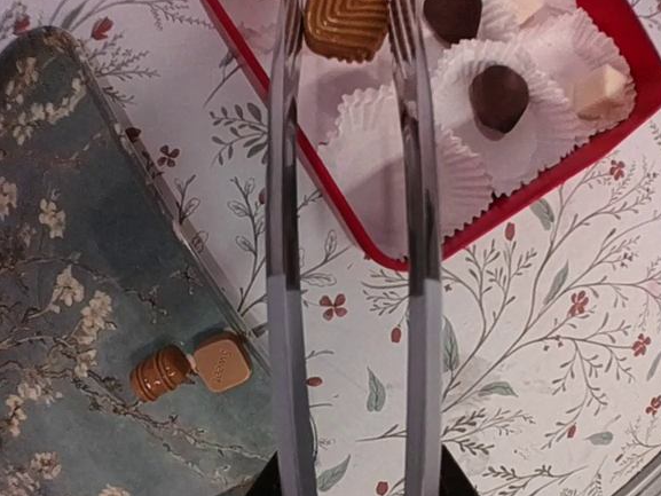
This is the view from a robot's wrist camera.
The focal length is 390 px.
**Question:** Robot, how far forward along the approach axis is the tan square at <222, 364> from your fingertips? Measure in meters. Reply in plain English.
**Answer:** For the fingertips to be even with the tan square at <222, 364>, the arm must advance 0.08m.

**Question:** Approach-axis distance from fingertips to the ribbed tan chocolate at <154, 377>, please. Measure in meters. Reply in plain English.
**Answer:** Along the gripper's pointing direction, the ribbed tan chocolate at <154, 377> lies ahead of the fingertips by 0.06m.

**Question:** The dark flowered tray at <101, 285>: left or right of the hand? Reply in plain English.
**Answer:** The dark flowered tray at <101, 285> lies to the gripper's left.

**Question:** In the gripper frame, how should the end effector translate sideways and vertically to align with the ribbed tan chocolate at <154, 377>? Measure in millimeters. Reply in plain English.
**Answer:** The sideways and vertical offset from the gripper's axis to the ribbed tan chocolate at <154, 377> is 102mm left and 36mm down.

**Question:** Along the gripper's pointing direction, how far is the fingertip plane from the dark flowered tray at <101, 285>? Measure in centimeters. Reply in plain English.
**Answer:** Looking down the gripper's axis, the fingertips are behind the dark flowered tray at <101, 285> by 9cm.

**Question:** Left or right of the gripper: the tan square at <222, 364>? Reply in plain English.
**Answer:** Measured against the claw, the tan square at <222, 364> lies left.

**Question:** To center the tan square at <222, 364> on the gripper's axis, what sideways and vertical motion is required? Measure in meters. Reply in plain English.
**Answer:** Aligning the claw with the tan square at <222, 364> in the gripper frame takes 0.07m left and 0.03m down.

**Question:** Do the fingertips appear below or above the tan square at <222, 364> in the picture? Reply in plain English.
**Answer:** In the picture, the fingertips are below the tan square at <222, 364>.

